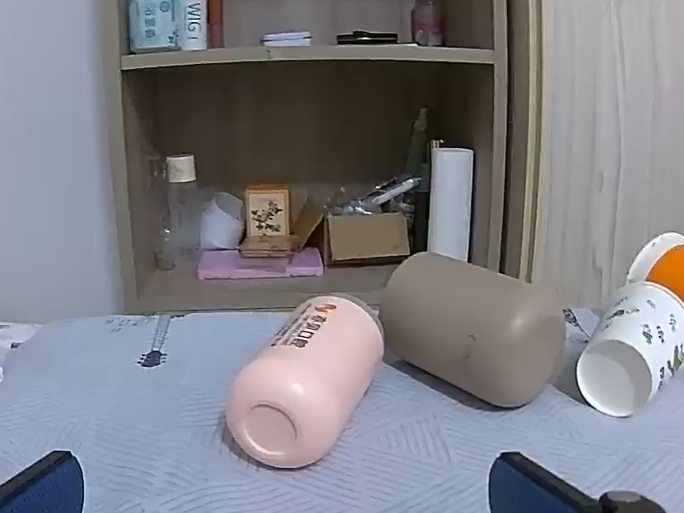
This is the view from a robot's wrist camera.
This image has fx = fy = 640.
How far does the white paper cup located at (642, 342) lie from the point of view of this shot?
A) 1229 mm B) 635 mm C) 329 mm D) 2377 mm
C
How far does the pink cup located at (293, 400) lie from the point of view of this shot?
A) 57 mm B) 170 mm C) 292 mm D) 99 mm
C
How far does the tan cylinder located at (486, 331) lie from the point of view of this shot?
A) 820 mm B) 529 mm C) 1269 mm D) 342 mm
D
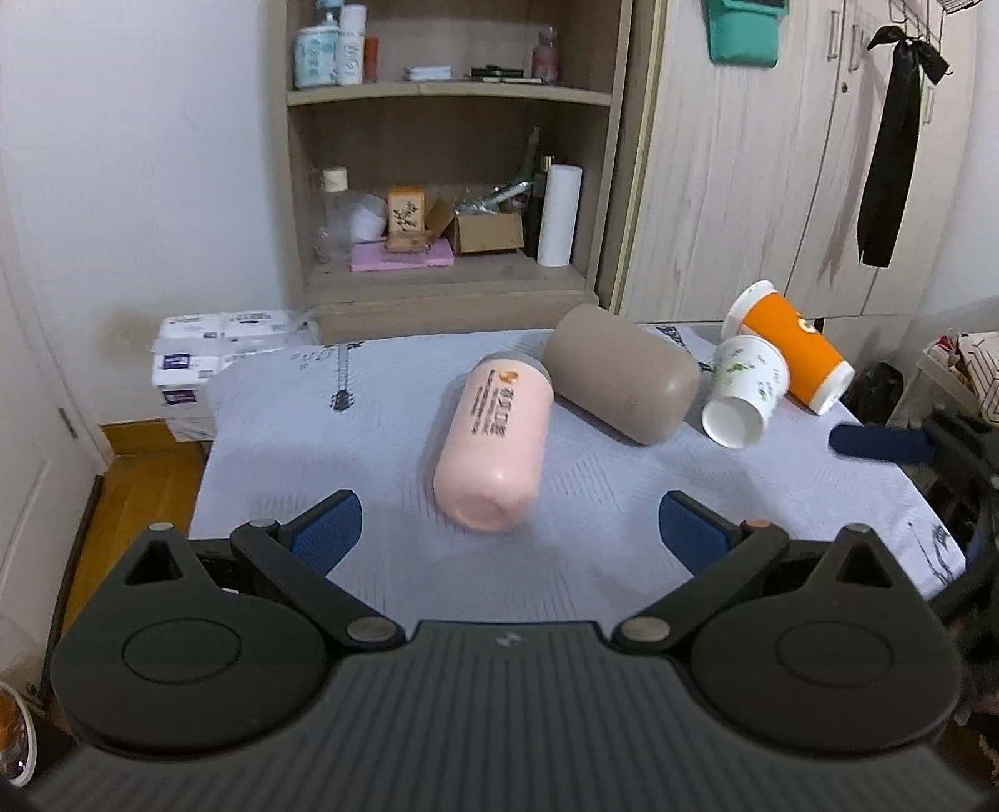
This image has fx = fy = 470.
How far does the orange paper cup located at (820, 373) lie from the point of view of this shot?
A) 363 mm B) 572 mm
A
How far does the tan cylinder located at (632, 379) lie from the point of view of this shot?
A) 130 mm B) 305 mm C) 199 mm D) 85 mm
B
How far does the white paper cup located at (750, 379) lie from the point of view of this shot?
A) 960 mm B) 323 mm C) 465 mm D) 668 mm
B
